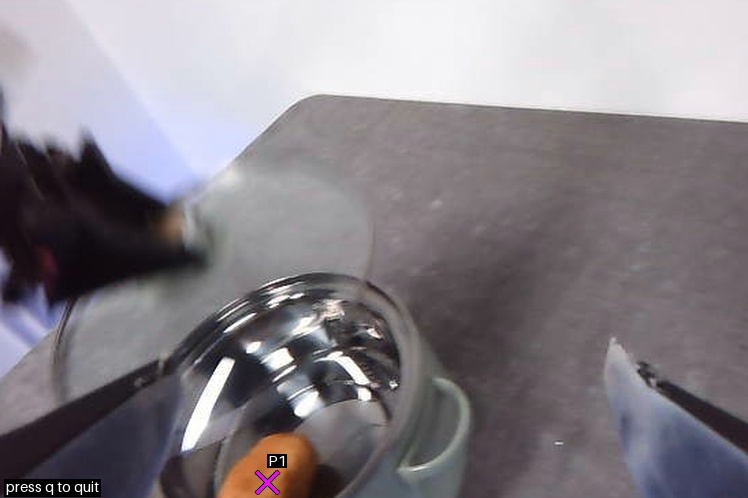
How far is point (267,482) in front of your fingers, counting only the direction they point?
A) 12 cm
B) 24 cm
B
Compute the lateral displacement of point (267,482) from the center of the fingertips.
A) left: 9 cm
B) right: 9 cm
A
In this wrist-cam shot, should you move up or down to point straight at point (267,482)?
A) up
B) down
B
